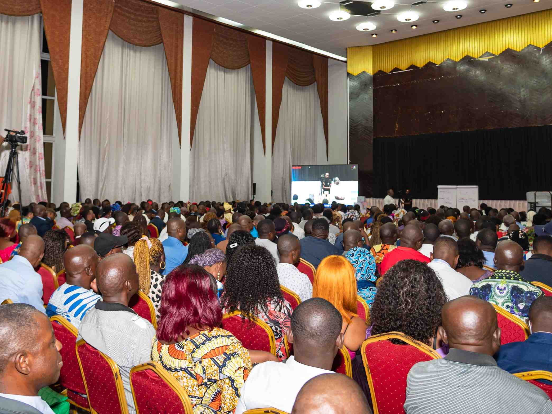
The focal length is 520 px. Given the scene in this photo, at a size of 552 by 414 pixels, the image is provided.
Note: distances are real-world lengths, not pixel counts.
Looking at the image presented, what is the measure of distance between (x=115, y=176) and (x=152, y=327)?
37.8ft

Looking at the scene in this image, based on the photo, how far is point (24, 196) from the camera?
11.5 metres

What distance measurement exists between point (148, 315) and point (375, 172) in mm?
15605

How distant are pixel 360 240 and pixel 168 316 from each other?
3125mm

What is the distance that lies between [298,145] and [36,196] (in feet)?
30.0

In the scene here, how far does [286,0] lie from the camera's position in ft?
42.9

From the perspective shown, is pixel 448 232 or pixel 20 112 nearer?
pixel 448 232

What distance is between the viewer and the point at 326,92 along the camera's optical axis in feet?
61.5

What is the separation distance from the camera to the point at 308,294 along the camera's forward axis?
12.0ft

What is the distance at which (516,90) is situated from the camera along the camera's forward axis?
50.7 ft

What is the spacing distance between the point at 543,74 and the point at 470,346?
605 inches

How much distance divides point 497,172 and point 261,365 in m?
16.0

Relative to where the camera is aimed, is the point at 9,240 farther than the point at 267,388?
Yes

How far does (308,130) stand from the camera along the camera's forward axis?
60.4ft

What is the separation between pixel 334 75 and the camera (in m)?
18.8

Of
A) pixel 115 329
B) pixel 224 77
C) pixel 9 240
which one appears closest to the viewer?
pixel 115 329

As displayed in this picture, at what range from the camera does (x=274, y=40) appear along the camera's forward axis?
16398 millimetres

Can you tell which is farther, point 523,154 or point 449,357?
point 523,154

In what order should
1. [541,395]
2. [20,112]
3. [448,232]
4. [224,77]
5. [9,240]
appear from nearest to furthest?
[541,395], [9,240], [448,232], [20,112], [224,77]

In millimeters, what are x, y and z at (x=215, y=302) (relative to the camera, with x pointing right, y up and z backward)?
(-256, -401, -2171)

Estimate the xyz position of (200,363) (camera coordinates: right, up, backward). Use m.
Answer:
(-0.29, -0.60, -1.98)

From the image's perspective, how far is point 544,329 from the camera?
2193 mm

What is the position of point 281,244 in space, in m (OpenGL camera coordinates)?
(0.04, -0.28, -3.84)
